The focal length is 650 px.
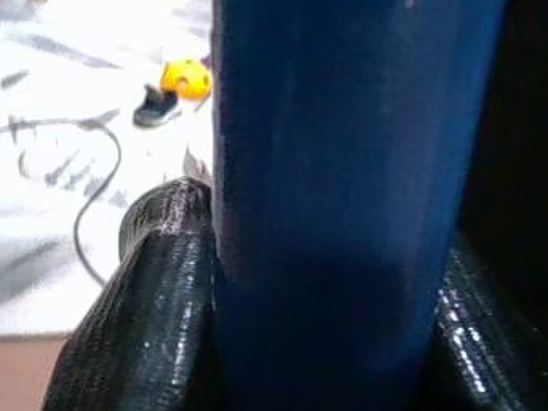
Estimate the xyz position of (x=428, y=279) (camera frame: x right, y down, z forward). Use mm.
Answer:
(13, 6, 58)

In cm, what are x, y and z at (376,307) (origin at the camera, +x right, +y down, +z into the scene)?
(0.9, 0.9, 5.6)

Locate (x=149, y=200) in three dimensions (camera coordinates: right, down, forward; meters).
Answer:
(-0.015, -0.001, 0.080)

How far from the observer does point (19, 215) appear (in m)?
1.24

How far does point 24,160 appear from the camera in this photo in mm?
1382

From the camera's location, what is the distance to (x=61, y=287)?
1124 mm

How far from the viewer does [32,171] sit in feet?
4.45

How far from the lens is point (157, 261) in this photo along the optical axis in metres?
0.07

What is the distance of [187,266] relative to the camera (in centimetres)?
6.6

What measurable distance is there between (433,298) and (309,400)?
0.01m

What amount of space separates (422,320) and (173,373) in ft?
0.07

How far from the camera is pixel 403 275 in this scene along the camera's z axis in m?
0.06

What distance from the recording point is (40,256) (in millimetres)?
1170

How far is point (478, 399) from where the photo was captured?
5.8 cm
